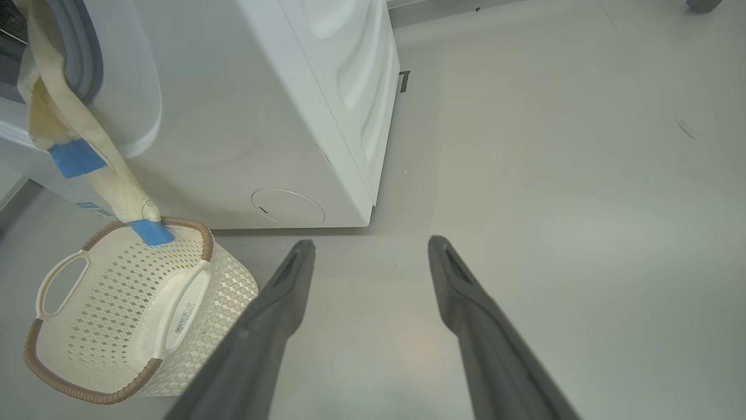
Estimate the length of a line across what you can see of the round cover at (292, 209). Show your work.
Physical size ≈ 10.9 cm
Opposite edges: (252, 197), (324, 219)
Size in the image = √((324 - 252)² + (219 - 197)²) = 75 px
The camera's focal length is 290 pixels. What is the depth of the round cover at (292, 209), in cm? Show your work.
Distance from the camera = focal length × physical size / size in the image = 290 × 10.9 / 75 = 42.1 cm
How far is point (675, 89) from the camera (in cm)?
46.3
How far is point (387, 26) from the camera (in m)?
0.601
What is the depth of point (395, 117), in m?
0.619
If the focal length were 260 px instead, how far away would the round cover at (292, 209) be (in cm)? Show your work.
Distance from the camera = focal length × physical size / size in the image = 260 × 10.9 / 75 = 37.8 cm
